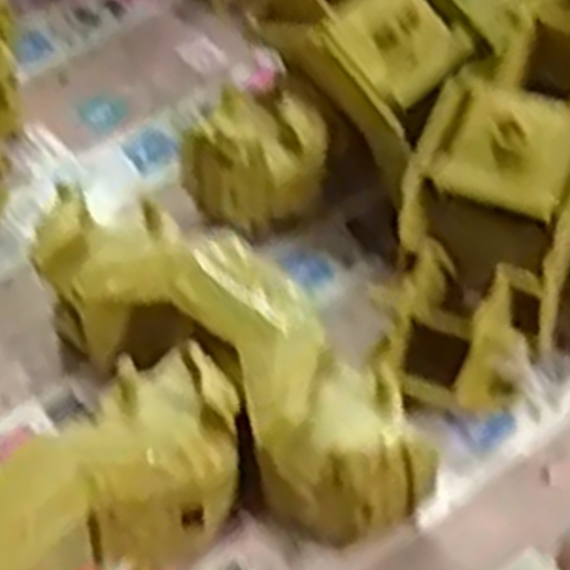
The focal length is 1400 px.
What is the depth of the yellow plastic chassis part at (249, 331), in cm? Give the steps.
Edges: (48, 206), (421, 508)
Physical span ≈ 15.8 cm
Span in pixels = √((421 - 48)² + (508 - 206)²) = 480 px
Distance from the camera = focal length × physical span / span in pixels = 1400 × 15.8 / 480 = 46.1 cm
